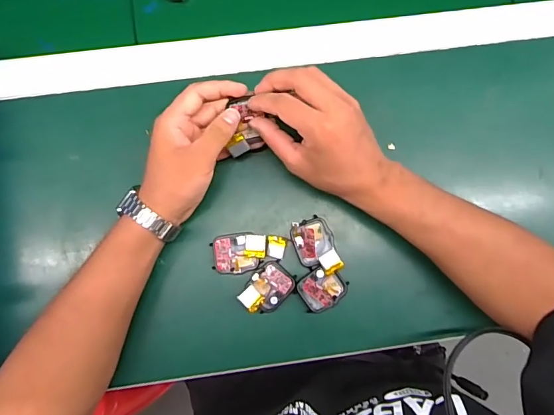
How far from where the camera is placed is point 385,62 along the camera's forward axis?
1.424ft

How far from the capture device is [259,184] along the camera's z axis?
1.399 ft

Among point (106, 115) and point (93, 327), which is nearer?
point (93, 327)

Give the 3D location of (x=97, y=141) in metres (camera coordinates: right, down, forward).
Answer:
(-0.179, -0.066, 0.430)

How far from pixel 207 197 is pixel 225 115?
8.9cm

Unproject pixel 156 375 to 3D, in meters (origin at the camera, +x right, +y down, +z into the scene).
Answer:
(-0.113, 0.158, 0.401)

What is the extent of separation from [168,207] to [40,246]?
15.6 centimetres

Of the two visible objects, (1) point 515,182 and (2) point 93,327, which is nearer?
(2) point 93,327

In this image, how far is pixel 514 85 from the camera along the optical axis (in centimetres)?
43.4

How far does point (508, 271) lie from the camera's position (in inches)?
13.58

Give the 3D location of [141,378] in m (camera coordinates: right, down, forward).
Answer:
(-0.126, 0.159, 0.398)

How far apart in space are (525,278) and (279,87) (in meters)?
0.259

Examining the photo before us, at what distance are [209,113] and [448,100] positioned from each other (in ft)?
0.800

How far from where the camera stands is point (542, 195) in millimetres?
420

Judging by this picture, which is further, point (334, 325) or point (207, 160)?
point (334, 325)

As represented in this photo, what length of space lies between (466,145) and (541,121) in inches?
3.40

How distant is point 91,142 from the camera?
42.9cm

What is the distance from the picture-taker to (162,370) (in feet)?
1.318

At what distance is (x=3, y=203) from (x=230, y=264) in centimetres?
23.3

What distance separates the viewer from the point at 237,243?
0.415 meters

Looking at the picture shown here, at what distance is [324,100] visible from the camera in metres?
0.335
